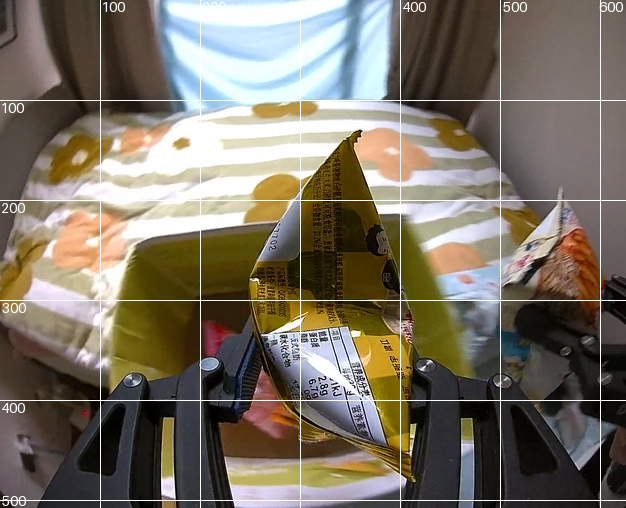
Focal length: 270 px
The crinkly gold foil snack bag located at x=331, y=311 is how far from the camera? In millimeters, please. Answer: 92
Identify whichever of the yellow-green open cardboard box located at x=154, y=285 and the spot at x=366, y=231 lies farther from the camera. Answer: yellow-green open cardboard box located at x=154, y=285
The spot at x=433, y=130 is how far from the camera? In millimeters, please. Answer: 946
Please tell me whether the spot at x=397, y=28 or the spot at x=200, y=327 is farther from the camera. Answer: spot at x=397, y=28
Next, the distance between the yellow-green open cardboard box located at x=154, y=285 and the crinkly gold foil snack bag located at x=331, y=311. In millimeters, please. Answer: 247
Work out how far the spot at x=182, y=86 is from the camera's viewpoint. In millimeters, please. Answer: 1027
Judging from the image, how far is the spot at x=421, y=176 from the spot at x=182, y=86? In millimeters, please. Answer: 1193
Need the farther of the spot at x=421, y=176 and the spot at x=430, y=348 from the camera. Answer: spot at x=421, y=176
